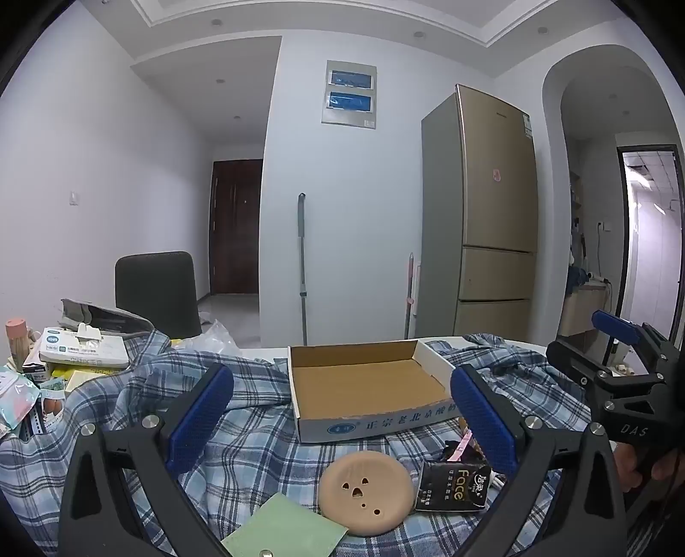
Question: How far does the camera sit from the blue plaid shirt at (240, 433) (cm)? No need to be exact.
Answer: 26 cm

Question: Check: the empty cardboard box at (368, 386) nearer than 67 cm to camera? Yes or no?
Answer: Yes

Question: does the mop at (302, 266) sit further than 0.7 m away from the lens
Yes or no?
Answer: Yes

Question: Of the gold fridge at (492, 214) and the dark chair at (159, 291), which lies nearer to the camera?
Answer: The dark chair

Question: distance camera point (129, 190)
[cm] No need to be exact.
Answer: 152 cm

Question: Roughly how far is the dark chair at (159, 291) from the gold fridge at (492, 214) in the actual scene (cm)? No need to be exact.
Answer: 147 cm

